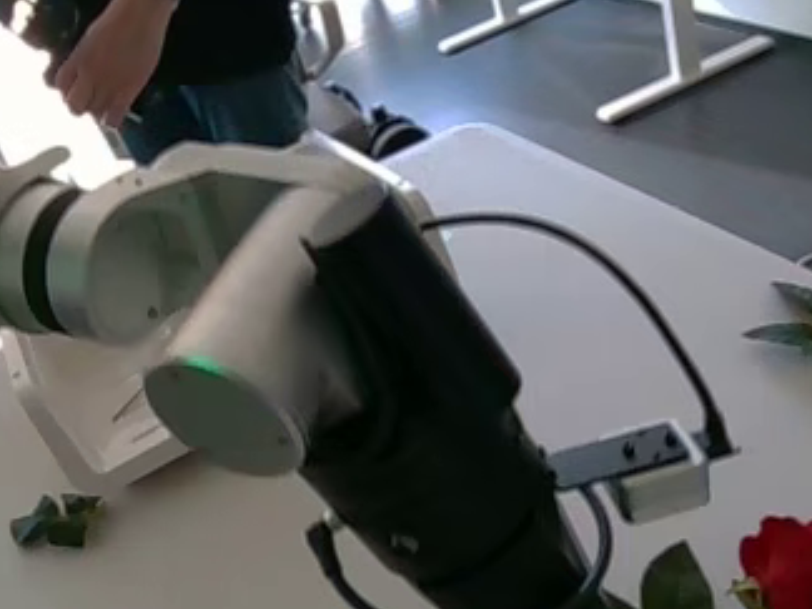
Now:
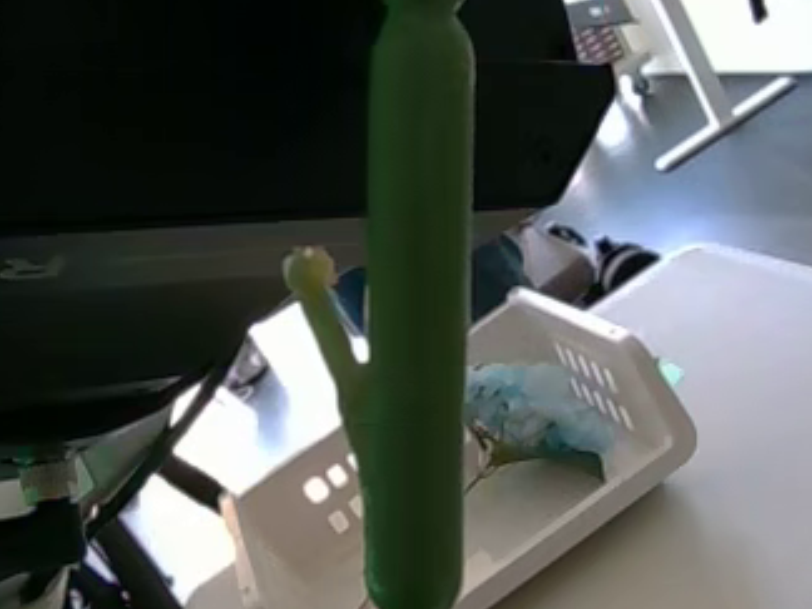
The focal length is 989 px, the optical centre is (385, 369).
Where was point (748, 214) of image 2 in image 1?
[515, 111]
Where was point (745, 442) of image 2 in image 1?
[496, 303]
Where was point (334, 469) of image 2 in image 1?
hidden
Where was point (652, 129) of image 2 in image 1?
[440, 9]
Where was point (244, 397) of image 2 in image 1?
out of view
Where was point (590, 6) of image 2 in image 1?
out of view
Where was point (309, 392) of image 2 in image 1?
hidden
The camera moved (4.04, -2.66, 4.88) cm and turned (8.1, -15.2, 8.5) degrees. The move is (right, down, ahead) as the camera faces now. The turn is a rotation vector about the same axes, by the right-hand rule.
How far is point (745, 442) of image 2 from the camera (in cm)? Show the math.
Same point in image 1: (496, 303)
Lens distortion: small
Corrected for the turn = (496, 303) rotated by (-8.1, 15.2, -8.5) degrees = (775, 406)
Disparity in y = 406 - 442 = -36 px
Pixels from centre = 406 - 369 = 37 px
Depth = (focal length × move down - pixels from centre × move ahead) / disparity = (989 × (-2.66) - 37 × 4.88) / (-36) = (-2630.74 - 180.56) / (-36) = -2811.3 / (-36) = 78.1 cm
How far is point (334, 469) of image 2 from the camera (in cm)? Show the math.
Same point in image 1: hidden, so can't triangulate
Depth ≈ 99.9 cm
